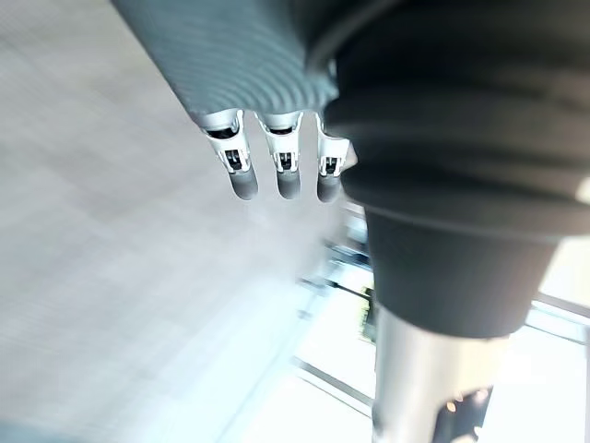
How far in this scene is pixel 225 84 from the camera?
8.2 cm

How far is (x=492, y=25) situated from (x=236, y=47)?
5.5 cm

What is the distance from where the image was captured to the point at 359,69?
6.0 cm

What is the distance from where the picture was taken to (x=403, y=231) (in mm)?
78

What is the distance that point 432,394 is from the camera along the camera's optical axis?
0.323 feet

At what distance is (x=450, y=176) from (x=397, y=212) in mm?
14

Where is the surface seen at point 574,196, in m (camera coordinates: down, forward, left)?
(-0.007, 0.056, -0.055)

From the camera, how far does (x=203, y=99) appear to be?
92 millimetres

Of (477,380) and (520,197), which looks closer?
(520,197)

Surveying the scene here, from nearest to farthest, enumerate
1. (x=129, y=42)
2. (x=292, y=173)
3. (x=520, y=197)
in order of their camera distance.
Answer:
(x=520, y=197) < (x=292, y=173) < (x=129, y=42)

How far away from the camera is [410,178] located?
63 millimetres

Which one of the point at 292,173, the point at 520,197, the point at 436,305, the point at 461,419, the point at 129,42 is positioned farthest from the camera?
the point at 129,42

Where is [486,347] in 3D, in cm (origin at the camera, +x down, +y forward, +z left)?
(3.4, 8.2, -5.4)

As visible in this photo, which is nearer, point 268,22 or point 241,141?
point 268,22

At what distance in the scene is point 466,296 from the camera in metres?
0.072

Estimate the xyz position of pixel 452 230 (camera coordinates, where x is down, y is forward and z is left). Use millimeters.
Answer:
(0, 66, -35)

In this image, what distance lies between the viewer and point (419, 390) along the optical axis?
0.327 feet

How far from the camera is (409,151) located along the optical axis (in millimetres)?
62

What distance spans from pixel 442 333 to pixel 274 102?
85 millimetres

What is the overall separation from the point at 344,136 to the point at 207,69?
4.3 centimetres

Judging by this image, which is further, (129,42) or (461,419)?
(129,42)

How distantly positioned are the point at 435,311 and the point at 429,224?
28 mm
